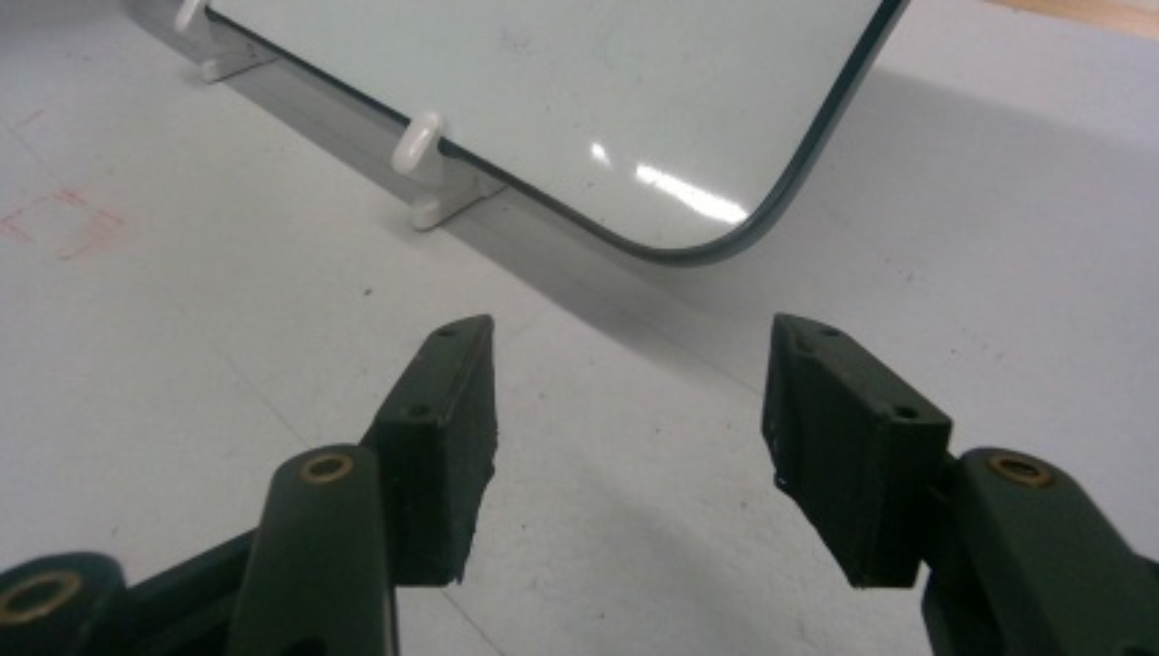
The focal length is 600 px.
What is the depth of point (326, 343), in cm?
18.4
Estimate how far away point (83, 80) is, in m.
0.294
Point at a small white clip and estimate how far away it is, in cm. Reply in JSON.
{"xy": [457, 184], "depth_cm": 21.1}
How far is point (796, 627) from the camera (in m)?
0.129
